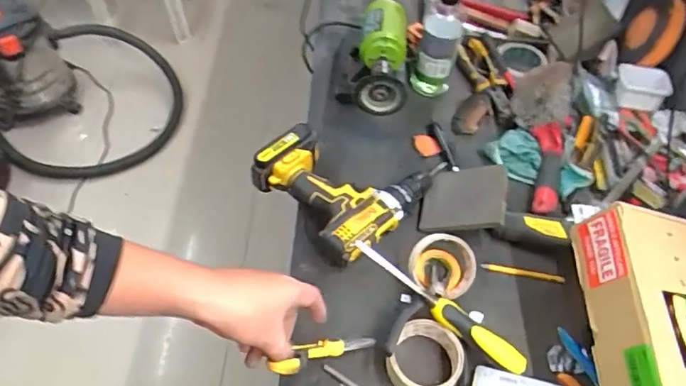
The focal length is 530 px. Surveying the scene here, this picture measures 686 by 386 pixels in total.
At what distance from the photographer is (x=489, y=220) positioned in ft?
2.355

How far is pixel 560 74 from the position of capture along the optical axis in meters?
0.844

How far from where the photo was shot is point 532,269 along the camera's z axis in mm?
753

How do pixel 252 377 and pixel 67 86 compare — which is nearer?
pixel 252 377

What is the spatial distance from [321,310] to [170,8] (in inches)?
71.73

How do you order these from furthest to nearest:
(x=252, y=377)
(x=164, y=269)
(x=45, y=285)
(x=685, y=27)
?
(x=252, y=377)
(x=685, y=27)
(x=164, y=269)
(x=45, y=285)

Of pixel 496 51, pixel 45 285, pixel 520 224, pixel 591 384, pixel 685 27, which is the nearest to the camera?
pixel 45 285

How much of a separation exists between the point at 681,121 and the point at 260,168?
0.641 metres

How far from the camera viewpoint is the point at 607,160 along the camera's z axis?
0.819m

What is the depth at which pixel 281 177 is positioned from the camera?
767 millimetres

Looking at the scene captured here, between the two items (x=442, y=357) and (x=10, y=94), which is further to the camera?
(x=10, y=94)

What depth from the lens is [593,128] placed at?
846mm

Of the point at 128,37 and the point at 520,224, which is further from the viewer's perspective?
the point at 128,37

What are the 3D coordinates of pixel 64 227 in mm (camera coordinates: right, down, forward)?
(-229, 28, 435)

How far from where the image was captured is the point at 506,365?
2.085ft

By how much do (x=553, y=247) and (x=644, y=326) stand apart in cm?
22.3

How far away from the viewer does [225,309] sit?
1.658 feet

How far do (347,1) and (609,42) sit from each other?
572 millimetres

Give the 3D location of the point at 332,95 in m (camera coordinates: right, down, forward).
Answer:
(-0.018, -0.171, 0.930)

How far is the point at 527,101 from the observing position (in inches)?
32.55

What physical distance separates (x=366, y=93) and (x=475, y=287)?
33.0 cm

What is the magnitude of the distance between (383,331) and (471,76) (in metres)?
0.509

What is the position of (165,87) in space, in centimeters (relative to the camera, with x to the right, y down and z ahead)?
(-68.7, -40.9, 205.9)
